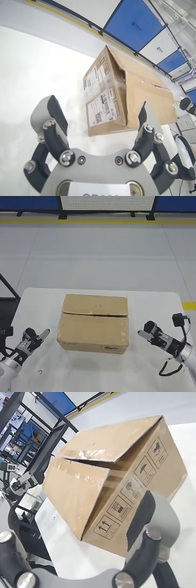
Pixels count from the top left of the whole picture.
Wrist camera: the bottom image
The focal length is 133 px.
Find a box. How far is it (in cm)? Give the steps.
Pixel: (113, 474)
Opposite edges: (71, 530), (161, 415)
Size in the image = √((161 − 71)² + (530 − 415)²) = 146 px
Actual size ≈ 24.3 cm
Distance from the camera = focal length × actual size / size in the image = 133 × 24.3 / 146 = 22.1 cm
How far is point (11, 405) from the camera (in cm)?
74.0
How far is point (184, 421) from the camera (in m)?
1.154
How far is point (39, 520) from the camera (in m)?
0.725
